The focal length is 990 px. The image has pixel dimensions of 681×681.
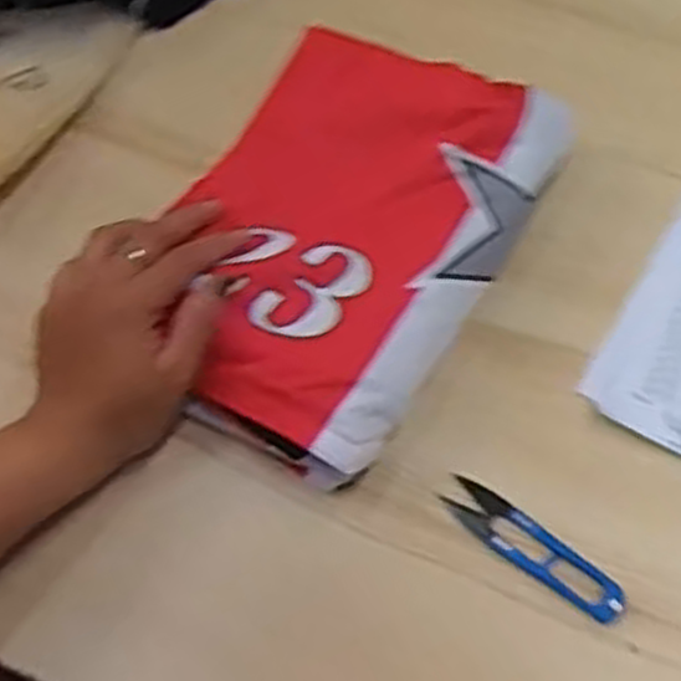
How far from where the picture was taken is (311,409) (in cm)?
48.5

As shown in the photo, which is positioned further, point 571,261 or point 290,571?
point 571,261

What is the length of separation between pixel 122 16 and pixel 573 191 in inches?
12.83

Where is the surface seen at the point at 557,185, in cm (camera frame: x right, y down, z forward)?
(12.9, -9.2, 56.9)

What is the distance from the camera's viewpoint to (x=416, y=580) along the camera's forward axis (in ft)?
1.569

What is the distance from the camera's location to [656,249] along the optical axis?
54.1 cm

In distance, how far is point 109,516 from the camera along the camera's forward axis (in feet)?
1.722

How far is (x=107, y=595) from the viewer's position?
501 millimetres

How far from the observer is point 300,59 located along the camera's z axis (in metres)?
0.586

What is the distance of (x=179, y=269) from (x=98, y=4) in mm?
259

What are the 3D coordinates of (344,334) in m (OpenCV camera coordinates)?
(0.004, -0.003, 0.502)

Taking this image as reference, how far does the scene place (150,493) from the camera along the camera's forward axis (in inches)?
20.74

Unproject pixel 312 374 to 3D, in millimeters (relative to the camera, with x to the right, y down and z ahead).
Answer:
(-12, 16, 494)

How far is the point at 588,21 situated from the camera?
0.659 meters

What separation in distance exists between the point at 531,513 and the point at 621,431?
6.5 cm

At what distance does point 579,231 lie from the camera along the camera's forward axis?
55.8cm

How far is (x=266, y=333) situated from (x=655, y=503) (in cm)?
21.2

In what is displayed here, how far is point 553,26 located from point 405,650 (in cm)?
42.5

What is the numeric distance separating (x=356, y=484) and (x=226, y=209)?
0.557ft
